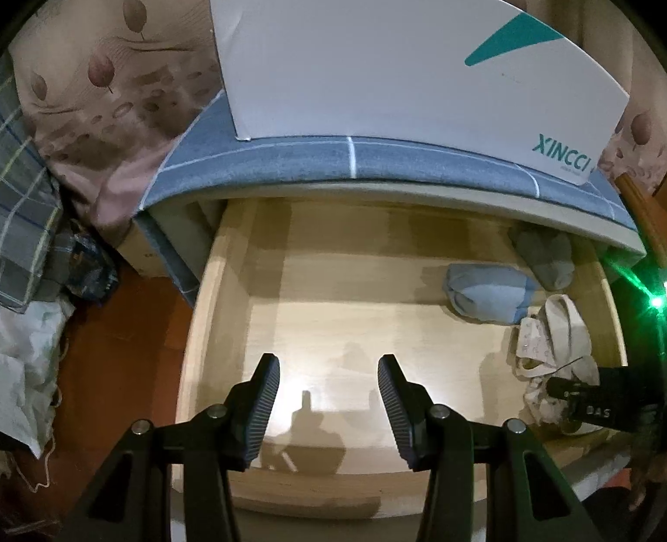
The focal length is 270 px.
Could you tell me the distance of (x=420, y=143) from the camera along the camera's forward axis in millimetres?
155

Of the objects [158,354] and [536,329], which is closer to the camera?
[536,329]

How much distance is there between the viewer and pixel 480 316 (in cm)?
23.0

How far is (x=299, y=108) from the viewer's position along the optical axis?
13.9 centimetres

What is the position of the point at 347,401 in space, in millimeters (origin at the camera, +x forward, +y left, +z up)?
(204, -12, -109)

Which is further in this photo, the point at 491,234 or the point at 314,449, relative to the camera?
the point at 491,234

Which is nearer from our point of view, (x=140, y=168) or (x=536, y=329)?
(x=536, y=329)

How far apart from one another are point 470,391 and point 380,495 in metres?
0.141

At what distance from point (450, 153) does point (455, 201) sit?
3.4cm

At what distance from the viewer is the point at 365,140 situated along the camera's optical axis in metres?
0.149

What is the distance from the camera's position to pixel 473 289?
220 mm

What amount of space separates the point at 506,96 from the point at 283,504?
0.274 metres

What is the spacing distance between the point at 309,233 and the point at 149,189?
0.594 ft

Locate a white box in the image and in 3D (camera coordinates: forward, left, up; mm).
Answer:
(397, 67), at (113, -36, 114)

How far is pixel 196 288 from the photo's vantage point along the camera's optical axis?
0.236 metres

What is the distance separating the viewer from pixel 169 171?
140mm

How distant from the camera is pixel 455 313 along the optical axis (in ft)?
0.815

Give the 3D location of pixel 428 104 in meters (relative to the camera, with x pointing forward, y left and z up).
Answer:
(0.132, -0.057, 0.101)
